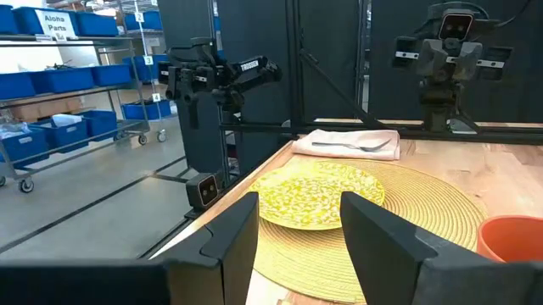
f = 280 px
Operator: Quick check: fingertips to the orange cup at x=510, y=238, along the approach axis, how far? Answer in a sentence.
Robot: The gripper's remaining advance to be level with the orange cup at x=510, y=238 is 8 centimeters.
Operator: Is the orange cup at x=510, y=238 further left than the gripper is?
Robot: no
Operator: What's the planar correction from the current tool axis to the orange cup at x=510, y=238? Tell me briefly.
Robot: It's 18 centimeters right and 8 centimeters down.
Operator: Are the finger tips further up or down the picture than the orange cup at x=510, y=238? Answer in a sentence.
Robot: In the picture, the finger tips appear further up.
